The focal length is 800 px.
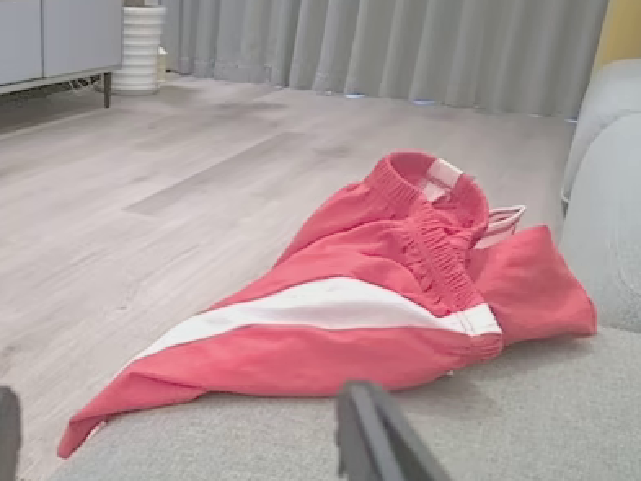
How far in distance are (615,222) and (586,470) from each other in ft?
2.098

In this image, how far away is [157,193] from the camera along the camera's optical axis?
2136 mm

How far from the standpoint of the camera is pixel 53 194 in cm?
201.8

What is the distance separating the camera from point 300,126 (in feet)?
10.356

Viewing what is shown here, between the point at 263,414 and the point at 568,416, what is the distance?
15.7cm

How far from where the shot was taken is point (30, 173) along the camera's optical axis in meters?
2.180

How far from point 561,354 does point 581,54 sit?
138.50 inches

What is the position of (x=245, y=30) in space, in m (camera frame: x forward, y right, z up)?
(4.149, -0.390, 1.050)

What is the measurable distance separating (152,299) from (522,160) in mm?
1836

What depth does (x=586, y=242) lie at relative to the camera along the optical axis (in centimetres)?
100.4

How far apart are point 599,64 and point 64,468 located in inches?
113.59

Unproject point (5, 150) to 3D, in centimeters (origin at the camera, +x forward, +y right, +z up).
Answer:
(240.4, -97.4, 28.7)

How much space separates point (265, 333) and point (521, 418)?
0.139 metres

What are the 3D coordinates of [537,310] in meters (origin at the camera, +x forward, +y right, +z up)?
(0.500, 0.126, -0.043)

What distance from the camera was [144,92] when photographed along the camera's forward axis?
3601mm

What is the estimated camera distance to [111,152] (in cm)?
252.7

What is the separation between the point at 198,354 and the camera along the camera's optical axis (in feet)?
1.466

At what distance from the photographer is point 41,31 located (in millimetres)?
2711
